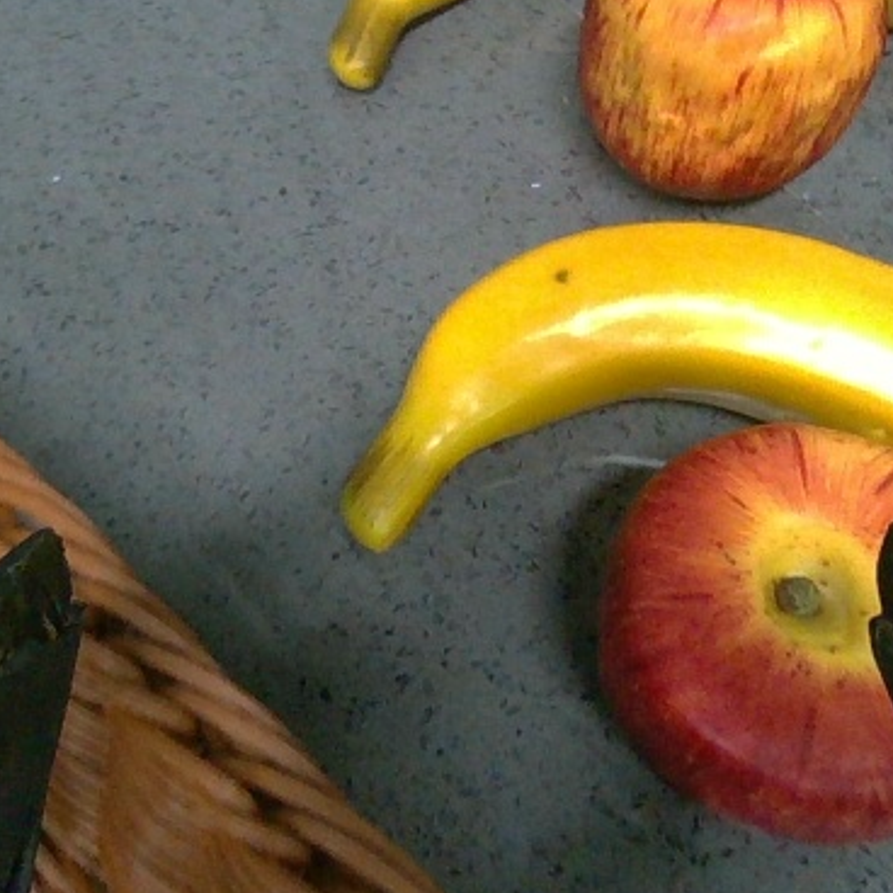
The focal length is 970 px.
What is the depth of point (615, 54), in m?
0.225
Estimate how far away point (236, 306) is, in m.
0.250
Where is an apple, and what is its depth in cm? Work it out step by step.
Location: (731, 54)
Edges: (586, 12), (878, 60)
Span in the image = sqrt((878 - 586)**2 + (60 - 12)**2) = 296 px
Real span ~ 6.5 cm
Depth = focal length * real span / span in the image = 970 * 6.5 / 296 = 21.3 cm
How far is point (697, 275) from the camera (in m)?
0.204
